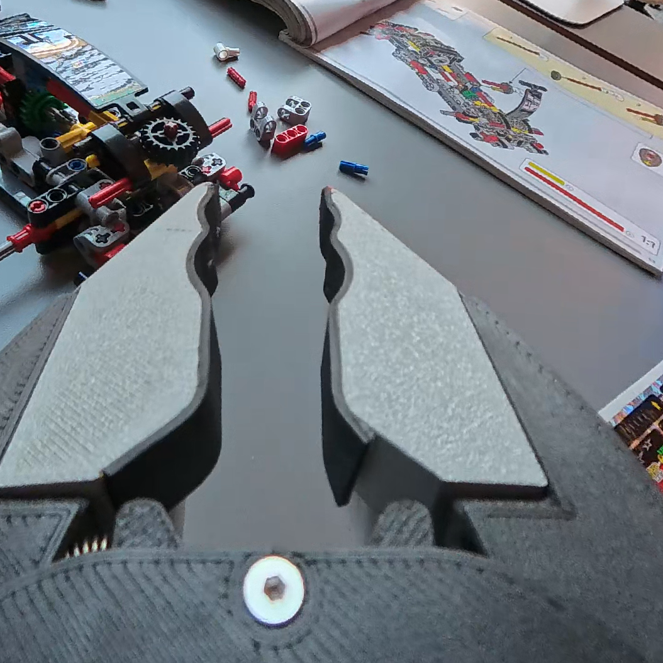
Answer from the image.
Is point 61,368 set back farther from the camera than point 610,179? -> no
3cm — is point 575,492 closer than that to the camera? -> no
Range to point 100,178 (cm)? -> 18.8
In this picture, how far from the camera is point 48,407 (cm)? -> 7.1
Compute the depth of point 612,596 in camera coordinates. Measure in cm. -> 6.3
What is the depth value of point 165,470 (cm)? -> 7.0
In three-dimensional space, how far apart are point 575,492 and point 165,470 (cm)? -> 5.2
